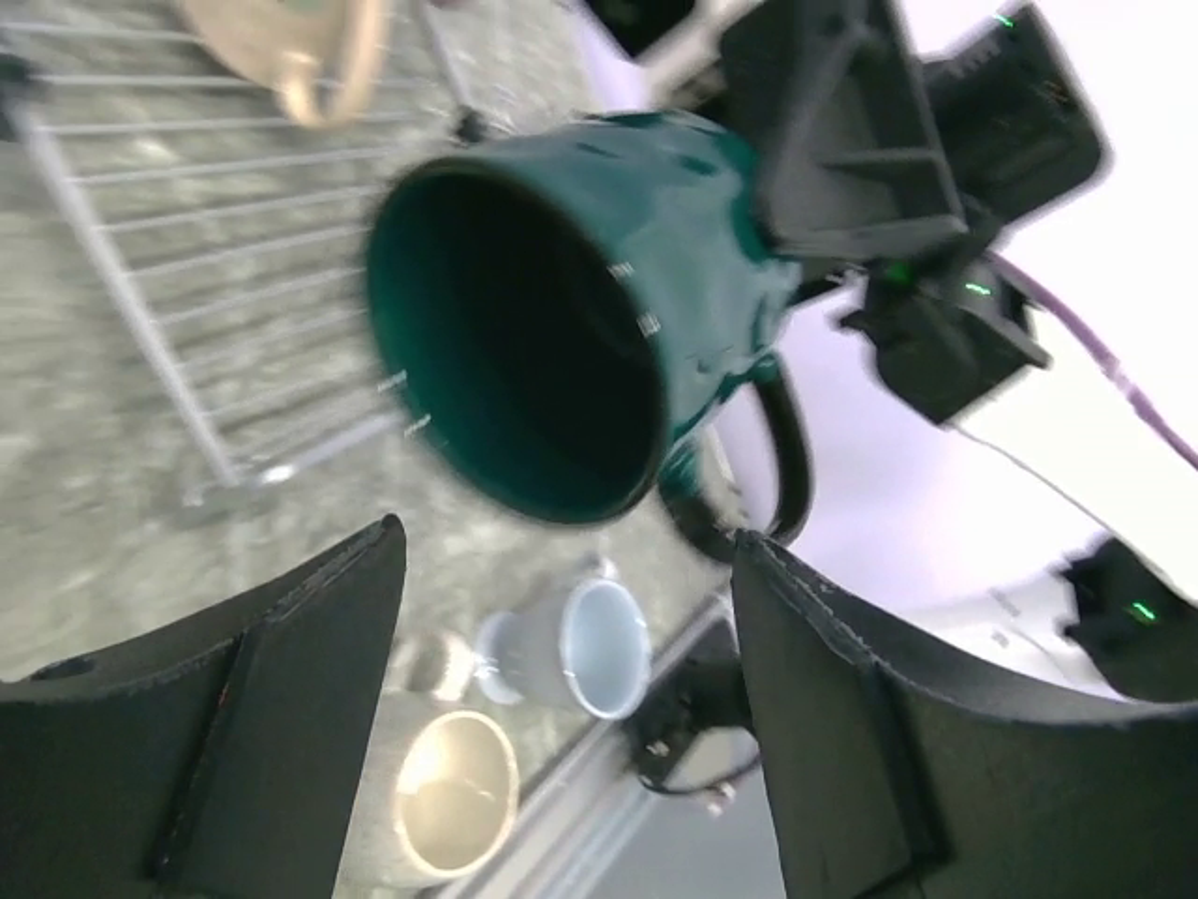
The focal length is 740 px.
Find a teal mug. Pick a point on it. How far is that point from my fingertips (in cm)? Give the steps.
Where the fingertips would meet: at (567, 541), depth: about 14.9 cm
Teal mug: at (575, 281), depth: about 20.3 cm
Forward = object depth - fingertip depth = 20.3 - 14.9 = 5.4 cm
Right of the fingertips: about 0.0 cm
Down from the fingertips: about -6.5 cm
Distance = sqrt(forward^2 + right^2 + down^2) = sqrt(5.4^2 + 0.0^2 + (-6.5)^2) = 8.5 cm
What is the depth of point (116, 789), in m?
0.061
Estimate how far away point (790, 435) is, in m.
0.192
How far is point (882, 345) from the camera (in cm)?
32.1
